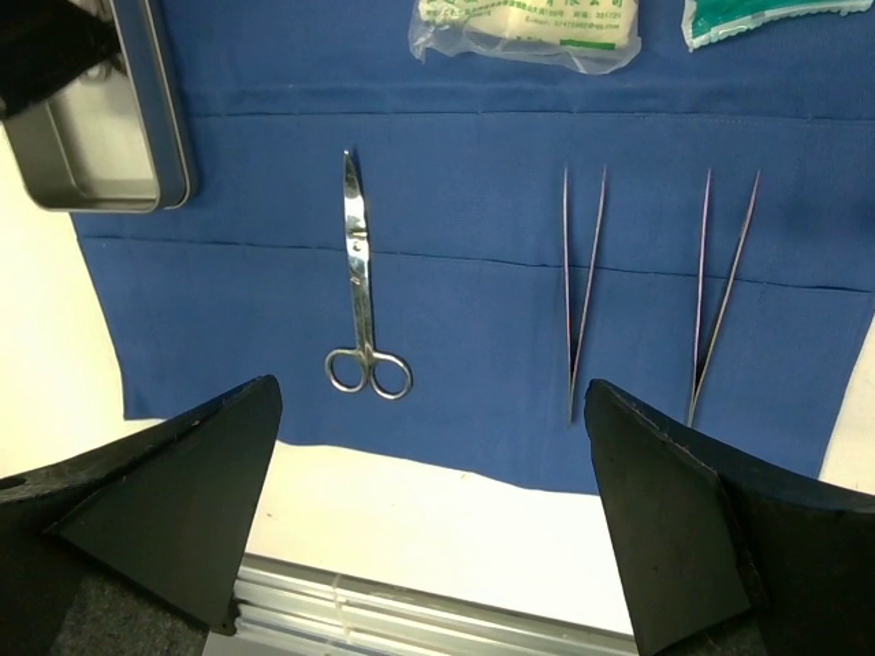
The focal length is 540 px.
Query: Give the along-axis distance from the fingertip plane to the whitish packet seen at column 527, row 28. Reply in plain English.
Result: Along the tool axis, the whitish packet seen at column 527, row 28 sits beyond the tool tip by 13.1 cm.
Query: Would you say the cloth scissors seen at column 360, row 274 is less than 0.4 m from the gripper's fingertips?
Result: yes
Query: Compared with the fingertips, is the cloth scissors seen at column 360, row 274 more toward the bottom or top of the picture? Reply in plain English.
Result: The cloth scissors seen at column 360, row 274 is closer to the top edge than the fingertips.
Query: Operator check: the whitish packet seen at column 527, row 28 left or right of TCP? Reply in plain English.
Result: Relative to the gripper, the whitish packet seen at column 527, row 28 is on the right.
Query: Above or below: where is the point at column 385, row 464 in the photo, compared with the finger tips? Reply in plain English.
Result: The point at column 385, row 464 appears below the finger tips in the photo.
